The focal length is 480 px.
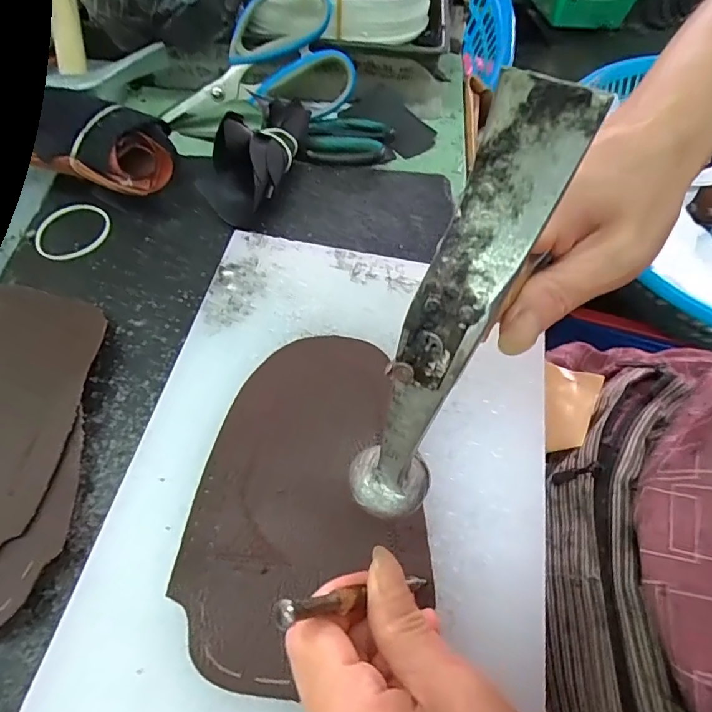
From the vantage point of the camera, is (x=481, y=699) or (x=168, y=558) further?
(x=168, y=558)

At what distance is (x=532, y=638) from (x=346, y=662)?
4.04 inches

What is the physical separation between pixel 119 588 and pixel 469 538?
155 mm

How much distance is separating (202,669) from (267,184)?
0.941 feet

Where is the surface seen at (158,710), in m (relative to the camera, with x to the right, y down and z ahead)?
(-0.075, 0.135, 0.185)

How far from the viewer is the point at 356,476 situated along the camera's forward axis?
185mm

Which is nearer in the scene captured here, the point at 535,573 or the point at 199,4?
the point at 535,573

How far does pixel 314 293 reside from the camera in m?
0.289

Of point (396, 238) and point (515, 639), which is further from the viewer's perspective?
point (396, 238)

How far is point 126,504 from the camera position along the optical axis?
22.4 cm

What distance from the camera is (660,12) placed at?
5.415ft

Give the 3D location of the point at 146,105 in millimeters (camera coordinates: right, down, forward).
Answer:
(-197, -236, 455)

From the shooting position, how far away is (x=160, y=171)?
1.171 ft

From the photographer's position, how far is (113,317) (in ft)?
1.003

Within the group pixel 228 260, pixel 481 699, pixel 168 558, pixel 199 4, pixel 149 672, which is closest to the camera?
pixel 481 699

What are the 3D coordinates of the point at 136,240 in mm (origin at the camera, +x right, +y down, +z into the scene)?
(-154, -81, 340)

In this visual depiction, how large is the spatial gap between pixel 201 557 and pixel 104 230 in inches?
9.69

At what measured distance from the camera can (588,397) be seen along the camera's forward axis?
0.333m

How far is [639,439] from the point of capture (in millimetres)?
286

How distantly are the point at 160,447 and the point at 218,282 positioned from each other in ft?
0.342

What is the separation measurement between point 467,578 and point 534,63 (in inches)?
83.84

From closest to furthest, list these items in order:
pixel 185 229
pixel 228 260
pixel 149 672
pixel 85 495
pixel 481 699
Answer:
pixel 481 699 → pixel 149 672 → pixel 85 495 → pixel 228 260 → pixel 185 229

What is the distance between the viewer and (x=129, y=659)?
19.3 cm
